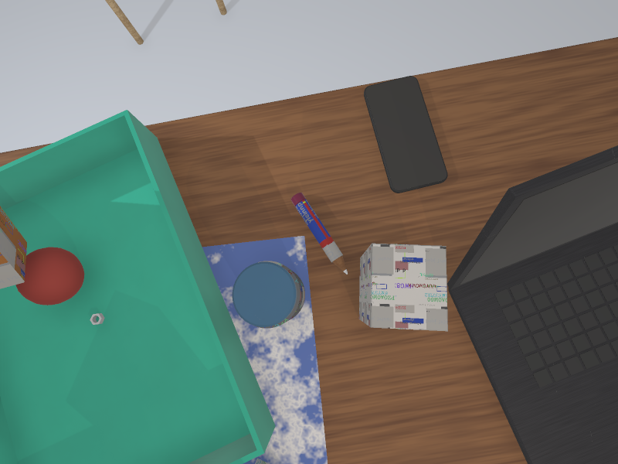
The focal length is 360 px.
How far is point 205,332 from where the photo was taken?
0.442 metres

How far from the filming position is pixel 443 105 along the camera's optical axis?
48.3cm

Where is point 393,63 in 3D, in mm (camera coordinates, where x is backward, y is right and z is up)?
(-1474, 345, 688)

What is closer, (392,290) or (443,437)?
(392,290)

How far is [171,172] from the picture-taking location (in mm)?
482

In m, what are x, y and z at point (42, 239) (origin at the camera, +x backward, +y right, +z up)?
(-0.474, -0.349, -0.010)

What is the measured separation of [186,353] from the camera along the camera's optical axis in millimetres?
439

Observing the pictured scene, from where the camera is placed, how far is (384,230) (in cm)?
45.7

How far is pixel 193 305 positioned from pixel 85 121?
4.670 feet

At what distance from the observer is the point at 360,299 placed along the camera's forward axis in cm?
42.9

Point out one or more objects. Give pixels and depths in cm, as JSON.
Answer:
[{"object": "marker", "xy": [319, 230], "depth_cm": 44.4}, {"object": "phone", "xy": [405, 134], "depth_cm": 47.0}, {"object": "box", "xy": [404, 287], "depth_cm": 32.0}, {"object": "jar", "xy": [268, 295], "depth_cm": 34.4}]

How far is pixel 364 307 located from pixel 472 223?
0.612 feet

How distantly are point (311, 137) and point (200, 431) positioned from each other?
38.8cm

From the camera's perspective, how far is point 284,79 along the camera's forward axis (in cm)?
148.7

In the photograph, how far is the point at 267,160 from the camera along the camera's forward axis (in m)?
0.482

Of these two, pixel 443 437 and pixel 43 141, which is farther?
pixel 43 141

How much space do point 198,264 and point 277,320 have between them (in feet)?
0.441

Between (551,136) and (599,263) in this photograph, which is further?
(551,136)
